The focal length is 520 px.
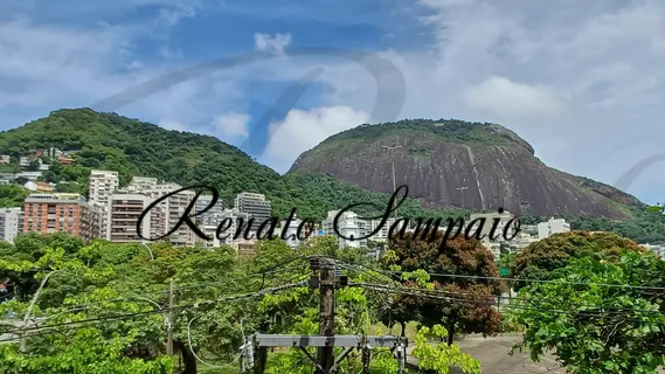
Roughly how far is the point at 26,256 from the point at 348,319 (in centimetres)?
3983

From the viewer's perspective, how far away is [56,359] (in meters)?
7.12

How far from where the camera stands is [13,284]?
132 ft

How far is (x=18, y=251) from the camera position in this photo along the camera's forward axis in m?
45.5

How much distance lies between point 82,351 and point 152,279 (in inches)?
606

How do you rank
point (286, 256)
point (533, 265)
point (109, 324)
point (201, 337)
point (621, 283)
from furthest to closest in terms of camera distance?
point (533, 265) > point (286, 256) > point (201, 337) > point (109, 324) > point (621, 283)

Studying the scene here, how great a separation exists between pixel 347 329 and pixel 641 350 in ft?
34.3

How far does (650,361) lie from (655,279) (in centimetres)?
122

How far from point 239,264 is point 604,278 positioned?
877 inches

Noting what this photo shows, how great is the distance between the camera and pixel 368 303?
66.7 feet

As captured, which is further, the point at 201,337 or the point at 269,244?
the point at 269,244

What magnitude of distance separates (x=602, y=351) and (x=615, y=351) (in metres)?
0.38

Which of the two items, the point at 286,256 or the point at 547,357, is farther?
the point at 547,357

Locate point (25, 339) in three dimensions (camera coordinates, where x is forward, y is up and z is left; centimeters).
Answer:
(880, -262, 527)

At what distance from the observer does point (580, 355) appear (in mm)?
5680

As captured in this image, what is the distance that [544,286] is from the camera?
662cm

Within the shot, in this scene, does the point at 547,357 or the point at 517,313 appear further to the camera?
the point at 547,357

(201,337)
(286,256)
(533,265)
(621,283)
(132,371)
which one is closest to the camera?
(621,283)

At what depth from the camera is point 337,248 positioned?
2479 centimetres

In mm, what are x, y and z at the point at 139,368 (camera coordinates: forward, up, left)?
(7418, -2639, 2795)

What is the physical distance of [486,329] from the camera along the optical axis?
22.3m

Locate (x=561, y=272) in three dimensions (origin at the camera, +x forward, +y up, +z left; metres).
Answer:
(7.56, -1.26, -3.32)

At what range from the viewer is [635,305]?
566cm
